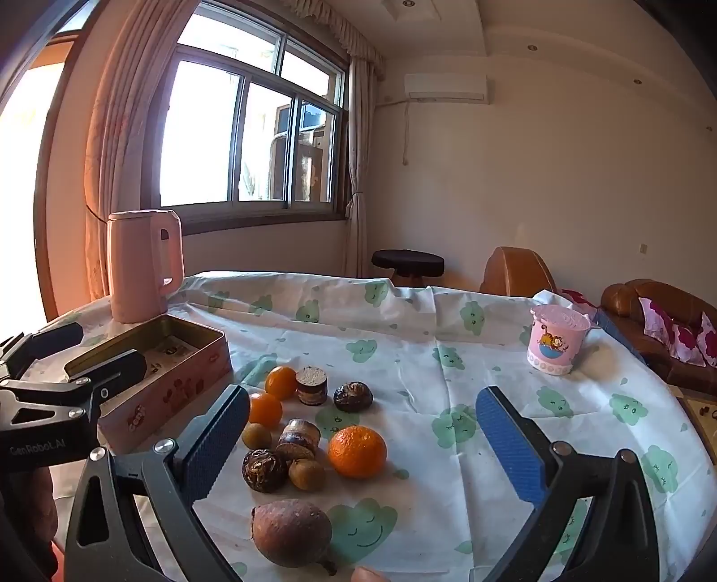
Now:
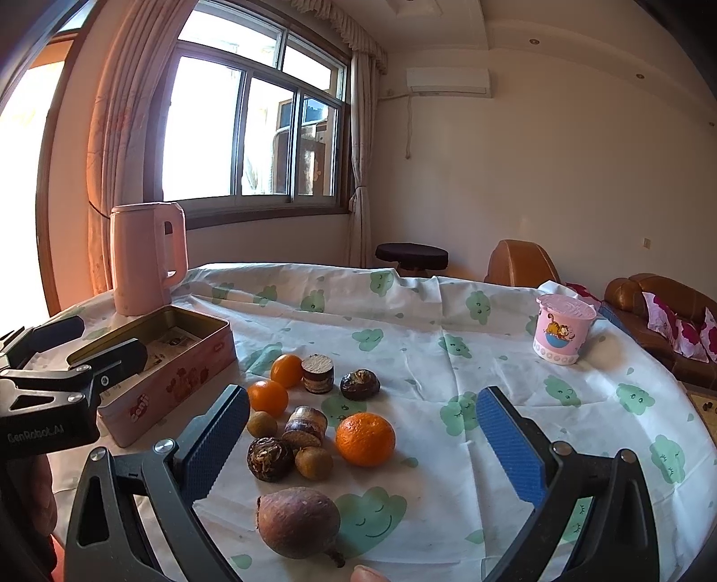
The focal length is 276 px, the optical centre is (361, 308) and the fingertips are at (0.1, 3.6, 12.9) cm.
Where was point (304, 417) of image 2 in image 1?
[297, 430]
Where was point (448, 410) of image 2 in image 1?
[440, 423]
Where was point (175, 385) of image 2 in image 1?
[172, 396]
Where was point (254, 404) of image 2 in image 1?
[249, 415]
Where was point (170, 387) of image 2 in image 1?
[166, 398]
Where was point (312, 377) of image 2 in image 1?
[306, 389]
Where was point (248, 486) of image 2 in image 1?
[243, 496]
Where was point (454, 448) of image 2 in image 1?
[445, 460]
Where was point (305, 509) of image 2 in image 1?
[297, 520]
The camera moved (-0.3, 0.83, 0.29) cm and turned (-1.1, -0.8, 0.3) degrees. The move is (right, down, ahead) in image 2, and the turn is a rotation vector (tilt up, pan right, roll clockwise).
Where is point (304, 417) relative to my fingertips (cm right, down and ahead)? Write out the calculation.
In image 1: (297, 430)
Lens distortion: small
Corrected for the turn = (297, 430) rotated by (1.1, 0.8, -0.3) degrees = (302, 424)
Disparity in y = 424 - 417 = 7 px, too small to triangulate
Estimated depth: about 20.1 cm
Right of the camera: about -4.5 cm
Down from the camera: about 8.5 cm
Offset = (right, down, depth) - fingertips = (-4.5, 8.5, 20.1) - (0.1, 3.6, 12.9) = (-4.6, 4.9, 7.2) cm
Between the fingers? no
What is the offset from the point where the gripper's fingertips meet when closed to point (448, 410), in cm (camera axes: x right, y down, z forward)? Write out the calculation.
In image 1: (440, 423)
Lens distortion: small
Corrected for the turn = (440, 423) rotated by (1.1, 0.8, -0.3) degrees = (444, 417)
Disparity in y = 417 - 410 = 7 px, too small to triangulate
Estimated depth: about 24.7 cm
Right of the camera: about 8.5 cm
Down from the camera: about 10.0 cm
Offset = (right, down, depth) - fingertips = (8.5, 10.0, 24.7) - (0.1, 3.6, 12.9) = (8.4, 6.4, 11.8) cm
Between the fingers? no
